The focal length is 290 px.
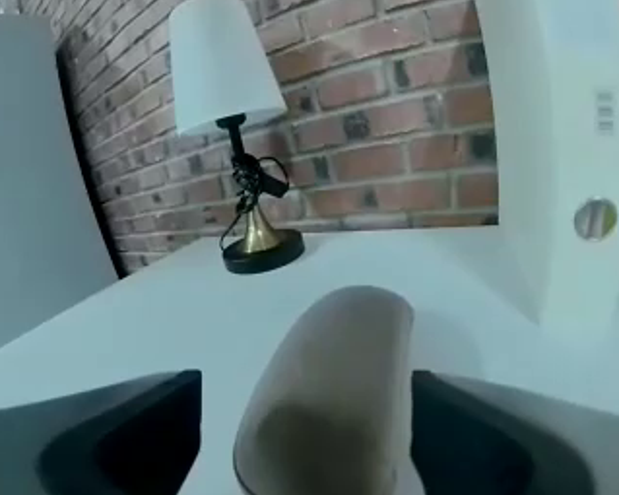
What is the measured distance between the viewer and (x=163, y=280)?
1.511 feet

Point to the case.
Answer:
[328,402]

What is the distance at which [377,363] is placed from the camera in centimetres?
12.1

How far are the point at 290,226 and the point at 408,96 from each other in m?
0.311

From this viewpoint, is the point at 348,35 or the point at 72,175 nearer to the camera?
the point at 348,35

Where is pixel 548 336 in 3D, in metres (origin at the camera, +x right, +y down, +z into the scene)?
(0.177, 0.068, 0.180)

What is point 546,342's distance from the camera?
17.7 centimetres

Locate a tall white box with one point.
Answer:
(555,82)

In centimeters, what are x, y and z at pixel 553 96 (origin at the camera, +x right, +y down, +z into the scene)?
(14.8, -8.8, 13.3)

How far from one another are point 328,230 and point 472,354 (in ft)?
1.188

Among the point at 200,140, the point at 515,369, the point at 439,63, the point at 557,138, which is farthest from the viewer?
the point at 200,140

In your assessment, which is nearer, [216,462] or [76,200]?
[216,462]

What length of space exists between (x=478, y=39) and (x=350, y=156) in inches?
9.99

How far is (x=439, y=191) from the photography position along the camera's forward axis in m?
0.417

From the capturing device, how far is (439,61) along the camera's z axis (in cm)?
34.2

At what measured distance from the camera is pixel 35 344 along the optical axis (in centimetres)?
31.0

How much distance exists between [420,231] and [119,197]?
0.852 metres

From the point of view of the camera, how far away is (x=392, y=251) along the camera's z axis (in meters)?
0.390

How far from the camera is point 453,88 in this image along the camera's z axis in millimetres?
350
